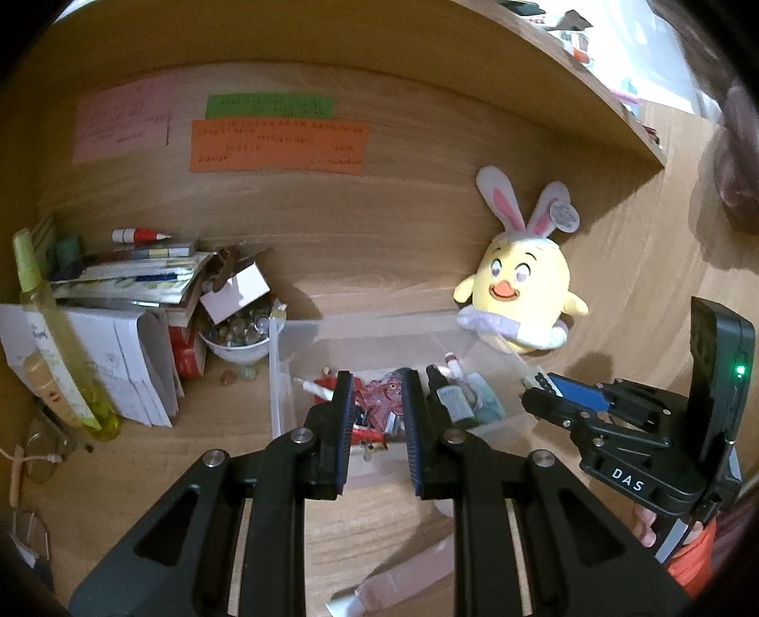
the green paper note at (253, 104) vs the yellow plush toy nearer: the green paper note
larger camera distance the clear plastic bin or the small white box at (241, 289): the clear plastic bin
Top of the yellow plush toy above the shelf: 9.5 inches
